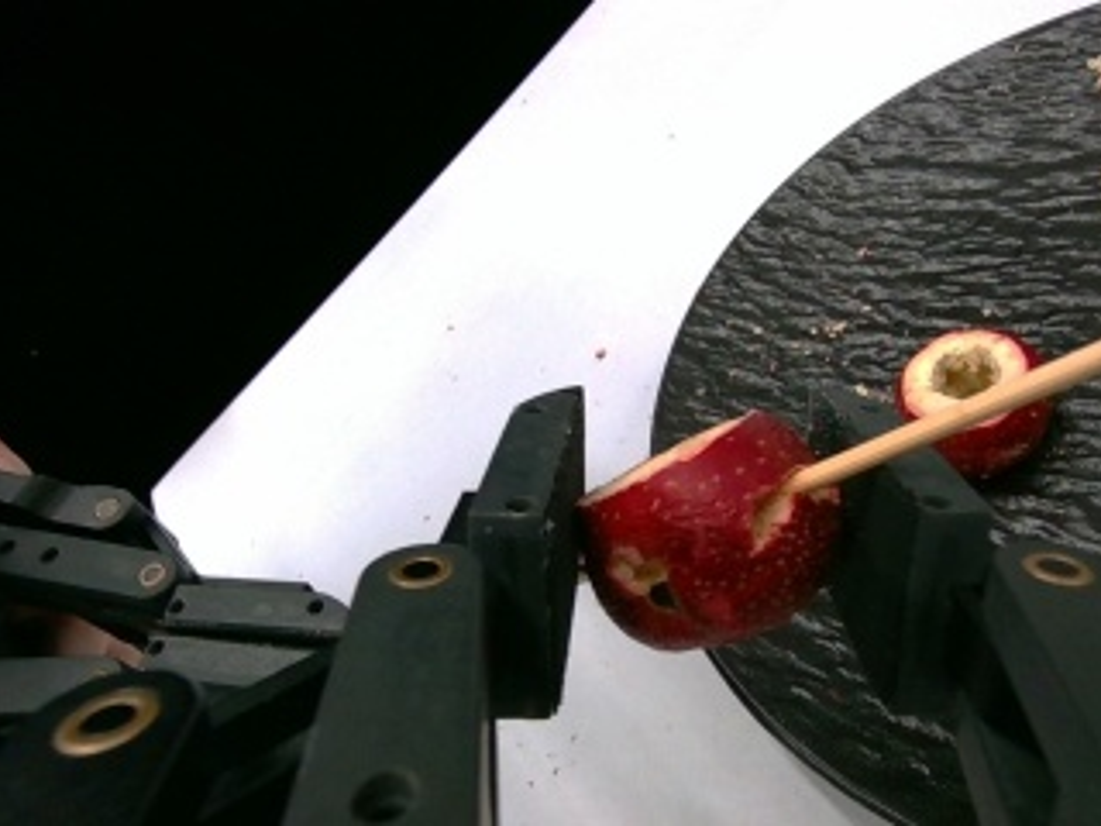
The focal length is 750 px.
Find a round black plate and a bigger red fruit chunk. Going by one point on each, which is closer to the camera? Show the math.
Round black plate: at (947, 225), depth ≈ 19.9 cm
Bigger red fruit chunk: at (707, 548), depth ≈ 8.2 cm
Comparison: 8.2 < 19.9
Closer to the camera: bigger red fruit chunk
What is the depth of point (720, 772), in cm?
16.6
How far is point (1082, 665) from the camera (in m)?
0.057
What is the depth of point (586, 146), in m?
0.384
